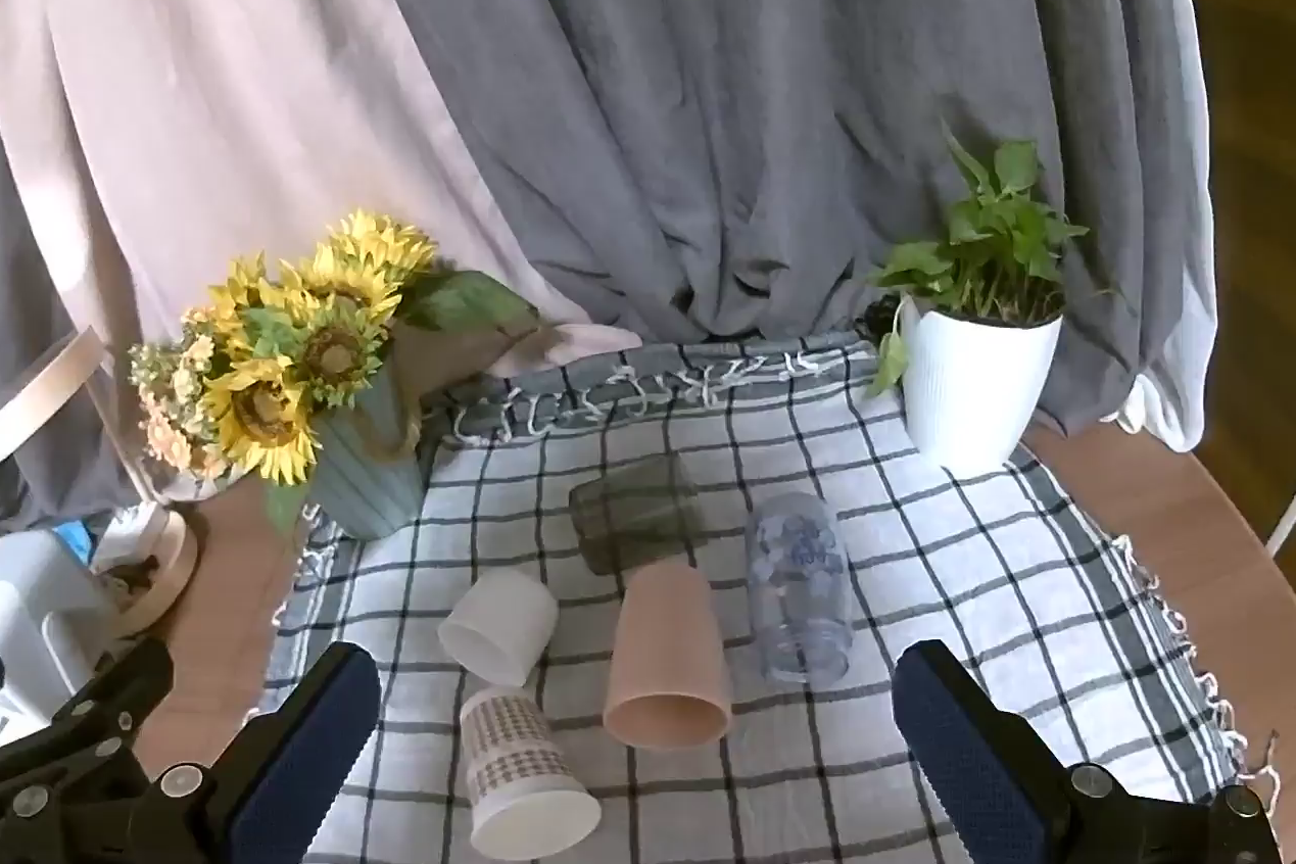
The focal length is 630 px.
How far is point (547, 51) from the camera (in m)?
0.41
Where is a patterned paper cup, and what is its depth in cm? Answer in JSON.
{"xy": [532, 808], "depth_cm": 29.6}
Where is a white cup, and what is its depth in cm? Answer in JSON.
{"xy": [504, 619], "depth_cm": 39.9}
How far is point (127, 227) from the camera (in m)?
0.45
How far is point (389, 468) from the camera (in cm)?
53.1
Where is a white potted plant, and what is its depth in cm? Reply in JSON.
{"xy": [969, 342], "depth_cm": 41.3}
